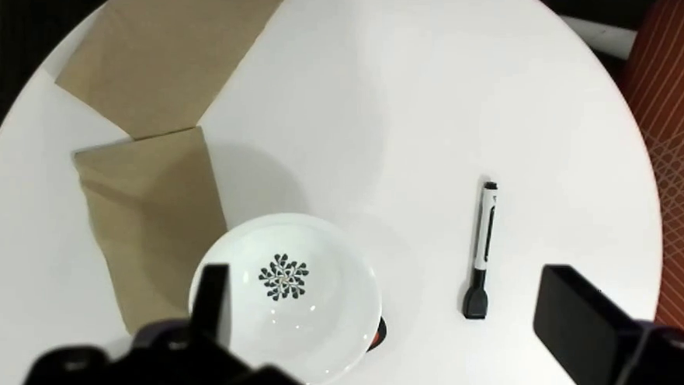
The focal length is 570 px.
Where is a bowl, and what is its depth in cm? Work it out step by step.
Position in the image: (301, 312)
Endpoints: (212, 246), (370, 343)
Span in pixels = √((370 - 212)² + (343 - 246)²) = 185 px
Physical span ≈ 14.4 cm
Distance = focal length × physical span / span in pixels = 570 × 14.4 / 185 = 44.4 cm
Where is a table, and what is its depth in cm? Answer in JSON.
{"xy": [433, 88], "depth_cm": 45.0}
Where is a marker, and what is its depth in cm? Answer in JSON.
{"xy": [481, 251], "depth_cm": 48.5}
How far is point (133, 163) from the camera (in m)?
0.452
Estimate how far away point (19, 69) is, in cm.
113.2
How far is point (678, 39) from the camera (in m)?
0.752
